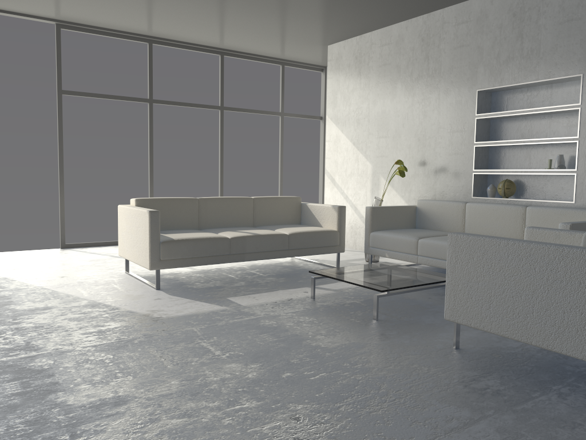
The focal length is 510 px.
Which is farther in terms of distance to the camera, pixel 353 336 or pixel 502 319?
pixel 353 336

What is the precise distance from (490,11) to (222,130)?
3.57 metres

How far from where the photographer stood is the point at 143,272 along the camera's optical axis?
4.42m

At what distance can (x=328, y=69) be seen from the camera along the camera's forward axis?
6372 millimetres

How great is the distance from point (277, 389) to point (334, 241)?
272 centimetres

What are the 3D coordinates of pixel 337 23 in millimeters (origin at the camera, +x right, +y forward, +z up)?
(483, 5454, 2107)

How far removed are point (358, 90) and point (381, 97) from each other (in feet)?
1.34

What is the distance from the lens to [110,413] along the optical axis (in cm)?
182

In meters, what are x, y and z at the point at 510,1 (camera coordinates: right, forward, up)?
(1.86, 4.34, 1.87)

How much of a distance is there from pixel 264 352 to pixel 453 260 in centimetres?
102

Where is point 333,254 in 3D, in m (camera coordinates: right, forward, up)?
(0.45, 5.65, -0.39)

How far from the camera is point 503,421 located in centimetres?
180

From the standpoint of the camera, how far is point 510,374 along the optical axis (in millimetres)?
2246

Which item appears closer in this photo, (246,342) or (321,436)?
(321,436)

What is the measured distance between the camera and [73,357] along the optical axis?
7.74 ft

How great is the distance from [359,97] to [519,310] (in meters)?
4.15

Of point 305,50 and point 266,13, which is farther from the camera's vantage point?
point 305,50

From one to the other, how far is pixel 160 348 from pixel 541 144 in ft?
11.6

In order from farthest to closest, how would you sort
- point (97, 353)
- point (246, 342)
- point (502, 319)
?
point (246, 342)
point (97, 353)
point (502, 319)

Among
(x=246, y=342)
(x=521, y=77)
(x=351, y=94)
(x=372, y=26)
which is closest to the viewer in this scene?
(x=246, y=342)

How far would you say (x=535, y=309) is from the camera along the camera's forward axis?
2136mm

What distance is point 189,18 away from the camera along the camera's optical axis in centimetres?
536

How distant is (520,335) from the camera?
7.21 ft
